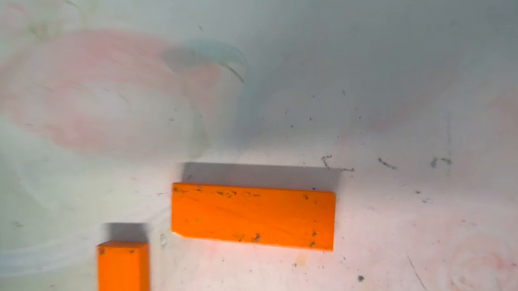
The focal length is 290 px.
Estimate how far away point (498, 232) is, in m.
0.14
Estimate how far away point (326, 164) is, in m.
0.16
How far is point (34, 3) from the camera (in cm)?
20.2
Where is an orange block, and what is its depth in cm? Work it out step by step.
Location: (247, 214)
Endpoints: (172, 212), (334, 221)
Apparent size = sqrt((334 - 172)^2 + (221 - 212)^2) = 162 px
True size: about 8.7 cm
Distance from the camera = focal length * true size / apparent size = 290 * 8.7 / 162 = 15.6 cm
